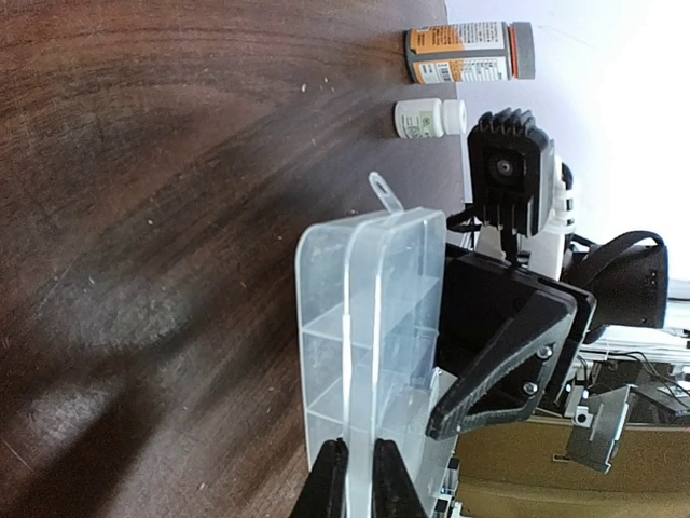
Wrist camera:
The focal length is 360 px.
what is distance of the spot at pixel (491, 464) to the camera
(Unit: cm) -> 244.6 cm.
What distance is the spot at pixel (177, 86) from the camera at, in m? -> 0.086 m.
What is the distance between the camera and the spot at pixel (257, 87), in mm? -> 118 mm.
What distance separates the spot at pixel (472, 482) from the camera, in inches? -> 94.0 in.
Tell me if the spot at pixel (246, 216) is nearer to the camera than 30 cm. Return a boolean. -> True
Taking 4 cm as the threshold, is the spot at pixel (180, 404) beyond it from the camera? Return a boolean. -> True
